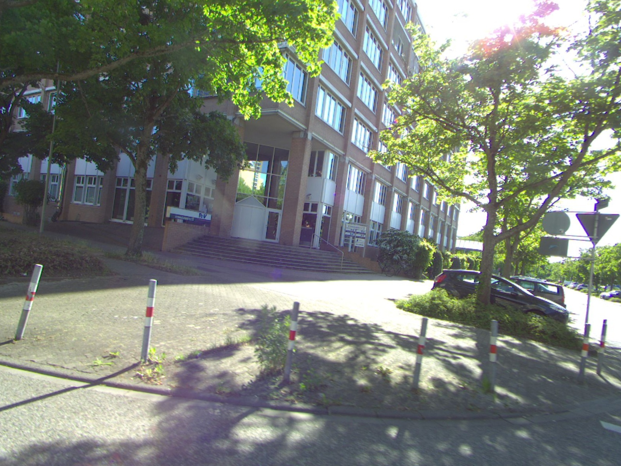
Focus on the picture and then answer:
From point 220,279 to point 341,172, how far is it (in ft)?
59.0

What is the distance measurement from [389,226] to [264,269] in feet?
75.2

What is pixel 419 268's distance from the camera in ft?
97.7

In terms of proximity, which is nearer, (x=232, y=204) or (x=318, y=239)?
(x=232, y=204)

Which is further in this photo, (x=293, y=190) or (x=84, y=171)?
(x=84, y=171)

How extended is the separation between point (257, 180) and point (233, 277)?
15770 millimetres

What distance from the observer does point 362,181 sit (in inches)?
1246

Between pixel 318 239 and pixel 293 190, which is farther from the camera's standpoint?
pixel 318 239

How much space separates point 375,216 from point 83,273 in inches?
1134

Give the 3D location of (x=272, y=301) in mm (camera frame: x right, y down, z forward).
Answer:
(-870, 1490, 8600)

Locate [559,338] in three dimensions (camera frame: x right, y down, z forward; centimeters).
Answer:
(597, 245, 941)

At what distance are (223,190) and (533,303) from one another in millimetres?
15637

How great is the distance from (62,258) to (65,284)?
3.41ft

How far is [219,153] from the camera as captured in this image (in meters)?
13.4

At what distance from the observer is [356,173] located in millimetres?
30928

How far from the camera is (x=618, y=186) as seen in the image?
17151mm

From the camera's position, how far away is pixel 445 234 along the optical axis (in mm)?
64290

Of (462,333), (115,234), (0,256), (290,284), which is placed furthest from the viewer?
(115,234)

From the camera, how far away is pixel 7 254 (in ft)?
23.2

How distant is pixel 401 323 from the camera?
8588mm

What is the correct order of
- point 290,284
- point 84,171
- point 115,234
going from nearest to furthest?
point 290,284 → point 115,234 → point 84,171

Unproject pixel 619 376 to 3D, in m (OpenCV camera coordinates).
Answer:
(5.59, 2.50, 7.12)

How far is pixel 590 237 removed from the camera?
30.3 ft
